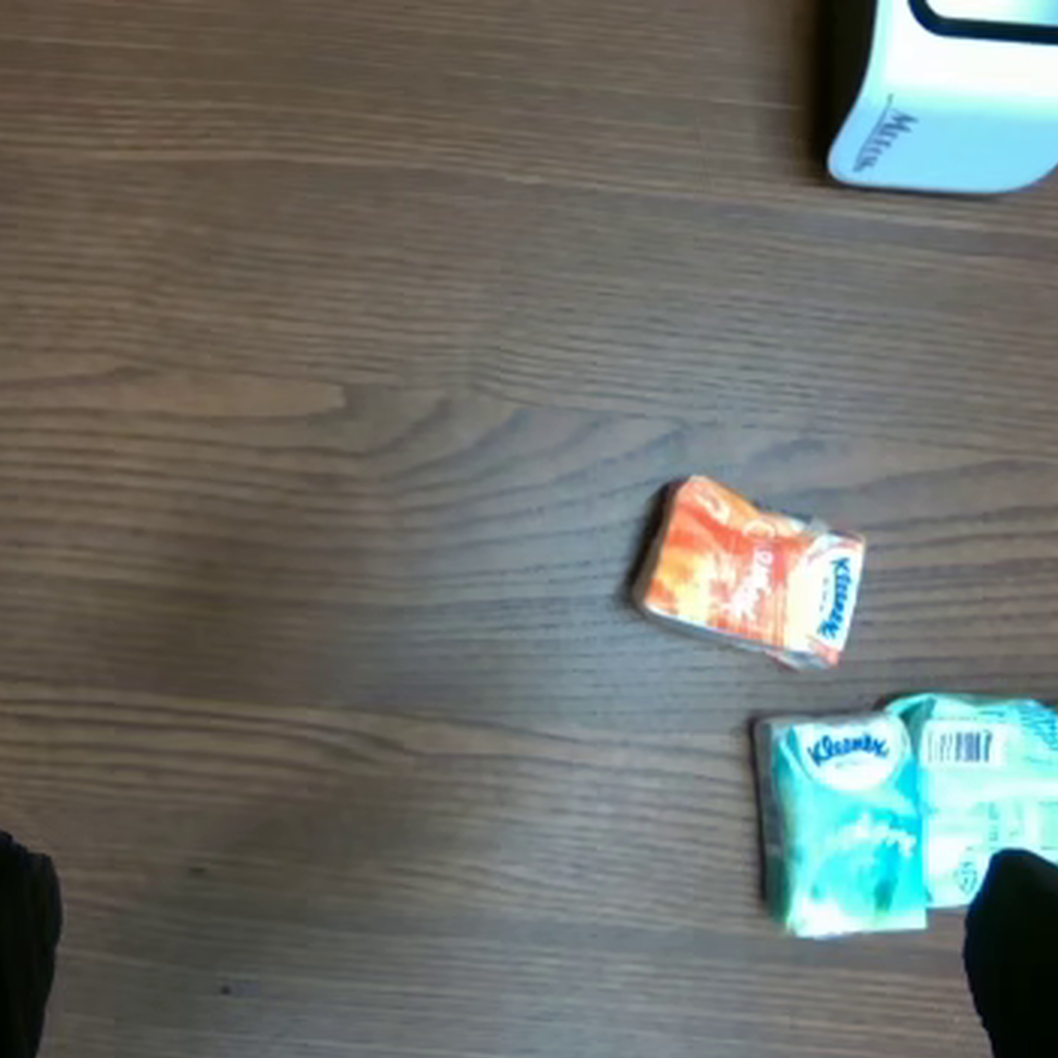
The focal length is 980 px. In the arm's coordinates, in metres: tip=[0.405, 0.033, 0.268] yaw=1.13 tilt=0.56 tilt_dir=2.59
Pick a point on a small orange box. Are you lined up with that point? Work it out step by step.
Small orange box: pixel (752, 574)
Where the gripper would land: (451, 709)
Gap right in the image: about 0.106 m
Gap up in the image: about 0.050 m
Image right, in the arm's axes = (cos(yaw), sin(yaw)) = (cos(1.13), sin(1.13)) = (0.427, 0.904)
Image up, in the arm's axes = (-sin(yaw), cos(yaw)) = (-0.904, 0.427)
Move = gap right * image right + gap up * image up = 0.106 * (0.427, 0.904) + 0.050 * (-0.904, 0.427) = (0.000, 0.117) m
Target = tip + move = (0.405, 0.033) + (0.000, 0.117) = (0.405, 0.150) m
Distance to move = sqrt(0.000^2 + 0.117^2) = 0.117 m
Lined up (within 0.02 m)? 0.117 >= 0.02, so no
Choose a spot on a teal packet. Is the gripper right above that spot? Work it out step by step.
Teal packet: pixel (833, 764)
Where the gripper would land: (451, 709)
Gap right in the image: about 0.135 m
Gap up in the image: about -0.017 m
Image right, in the arm's axes = (cos(yaw), sin(yaw)) = (cos(1.13), sin(1.13)) = (0.427, 0.904)
Image up, in the arm's axes = (-sin(yaw), cos(yaw)) = (-0.904, 0.427)
Move = gap right * image right + gap up * image up = 0.135 * (0.427, 0.904) + (-0.017) * (-0.904, 0.427) = (0.073, 0.115) m
Target = tip + move = (0.405, 0.033) + (0.073, 0.115) = (0.478, 0.148) m
Distance to move = sqrt(0.073^2 + 0.115^2) = 0.136 m
Lined up (within 0.02 m)? 0.136 >= 0.02, so no
